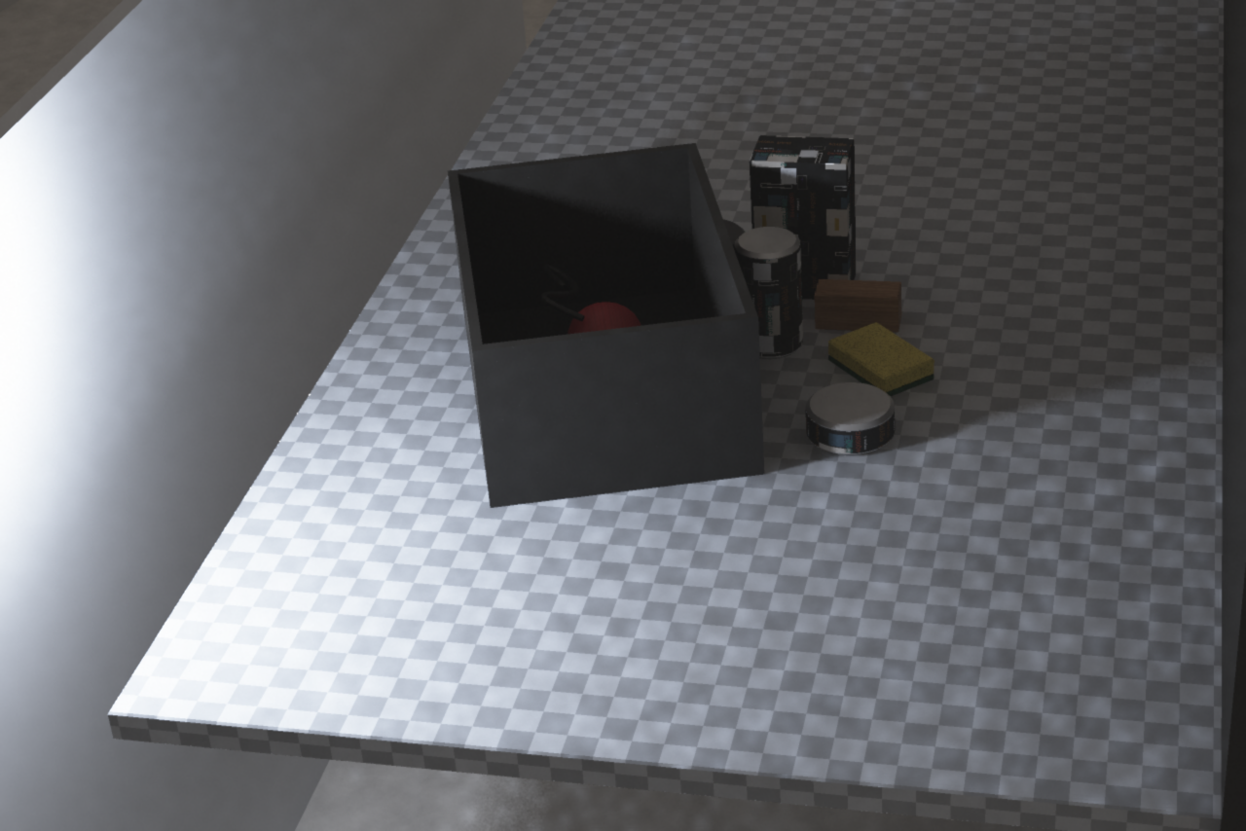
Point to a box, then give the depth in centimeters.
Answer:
(808, 200), 240.0 centimeters

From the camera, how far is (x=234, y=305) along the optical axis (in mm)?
2525

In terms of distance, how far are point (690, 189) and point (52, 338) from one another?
69.0 centimetres

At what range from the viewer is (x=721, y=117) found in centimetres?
287.0

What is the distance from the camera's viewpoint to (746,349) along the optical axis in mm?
2107

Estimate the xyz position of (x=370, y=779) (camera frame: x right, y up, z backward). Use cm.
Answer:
(-31.5, -45.4, -288.3)

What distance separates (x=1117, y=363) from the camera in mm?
2310

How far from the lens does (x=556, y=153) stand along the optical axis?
281.2 centimetres

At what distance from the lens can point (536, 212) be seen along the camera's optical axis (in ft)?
7.945

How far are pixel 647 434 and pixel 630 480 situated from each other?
52 millimetres

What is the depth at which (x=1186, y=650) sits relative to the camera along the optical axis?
191.4cm

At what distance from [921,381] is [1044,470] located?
19.1 cm

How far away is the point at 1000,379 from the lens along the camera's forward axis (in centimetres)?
229.9

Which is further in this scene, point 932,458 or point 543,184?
point 543,184

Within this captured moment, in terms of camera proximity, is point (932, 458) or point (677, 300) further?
point (677, 300)

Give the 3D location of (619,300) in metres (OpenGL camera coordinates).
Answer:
(-0.004, 0.124, -2.482)

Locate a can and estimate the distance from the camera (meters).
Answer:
(774, 287), 2.312 meters

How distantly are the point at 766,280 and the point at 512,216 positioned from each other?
0.956ft

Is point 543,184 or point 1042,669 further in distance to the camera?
point 543,184
